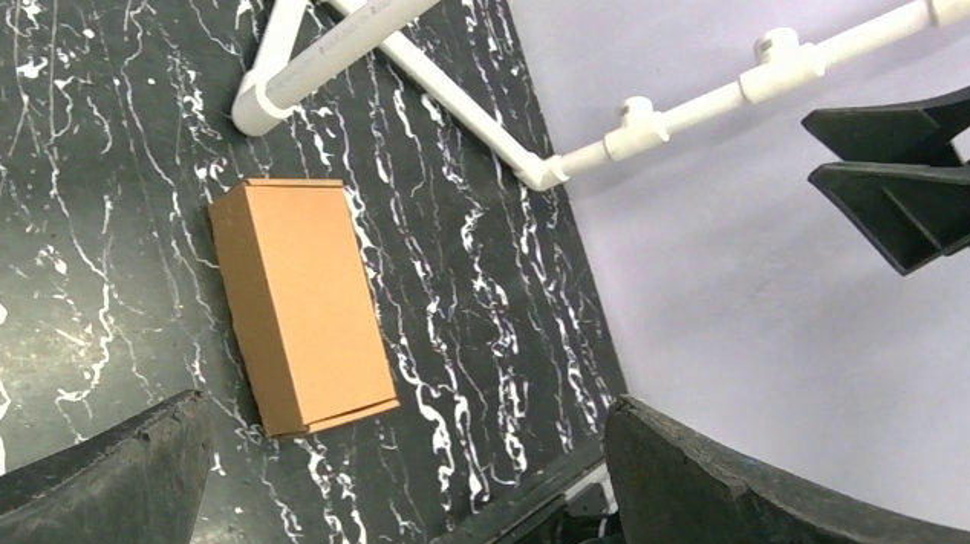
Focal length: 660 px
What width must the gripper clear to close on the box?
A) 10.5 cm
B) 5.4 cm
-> A) 10.5 cm
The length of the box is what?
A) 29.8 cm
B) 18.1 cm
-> B) 18.1 cm
